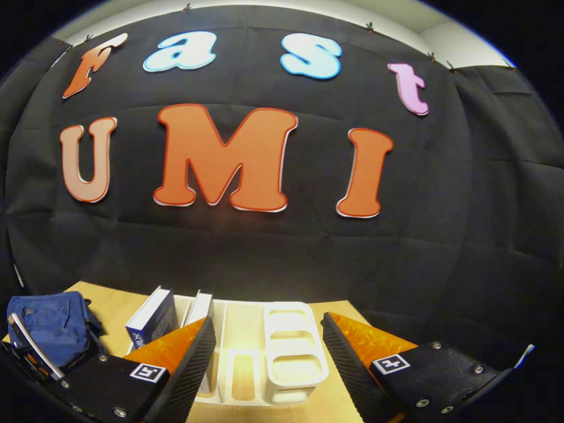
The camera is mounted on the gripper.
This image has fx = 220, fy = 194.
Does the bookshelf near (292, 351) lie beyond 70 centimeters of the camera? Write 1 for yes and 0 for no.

0

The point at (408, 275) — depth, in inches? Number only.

28.5

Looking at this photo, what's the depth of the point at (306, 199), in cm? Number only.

57.5

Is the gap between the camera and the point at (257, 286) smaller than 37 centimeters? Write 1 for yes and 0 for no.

0

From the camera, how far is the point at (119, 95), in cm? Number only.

40.7

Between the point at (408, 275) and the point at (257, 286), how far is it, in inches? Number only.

23.4

